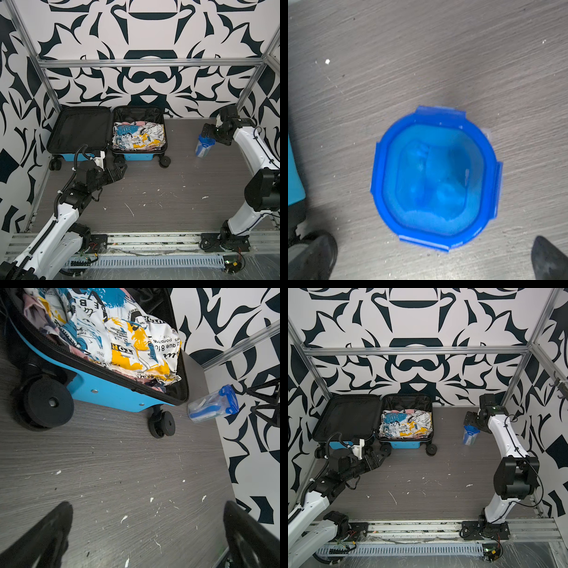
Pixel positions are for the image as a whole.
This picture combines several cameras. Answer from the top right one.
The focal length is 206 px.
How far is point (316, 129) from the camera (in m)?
0.317
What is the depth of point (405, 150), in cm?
14.0
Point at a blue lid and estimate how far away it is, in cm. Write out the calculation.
Position in the image: (434, 178)
Endpoints: (373, 169), (500, 187)
Size in the image = √((500 - 373)² + (187 - 169)²) = 128 px
Actual size ≈ 8.4 cm
Distance = focal length · actual size / size in the image = 206 · 8.4 / 128 = 13.5 cm
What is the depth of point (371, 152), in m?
0.299
